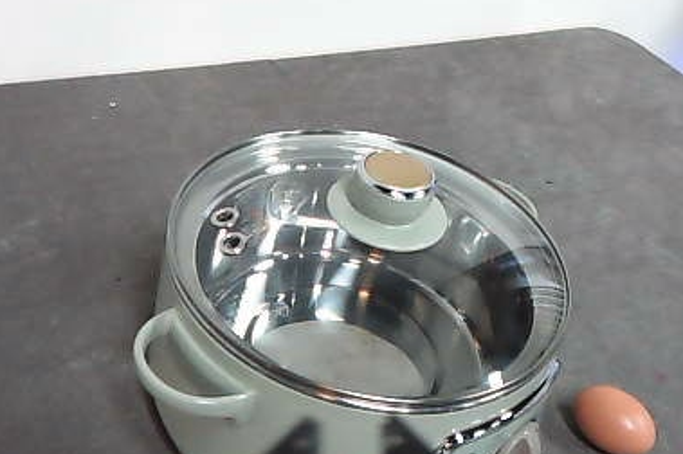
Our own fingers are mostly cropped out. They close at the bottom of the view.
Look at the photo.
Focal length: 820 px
sideways move needed to align with the lid? Report lengths in m. Answer in JSON. Use signs: + is left. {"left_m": -0.004}
How far must I push the gripper forward so the fingertips line up with the lid? Report lengths in m. Answer in JSON. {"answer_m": 0.423}
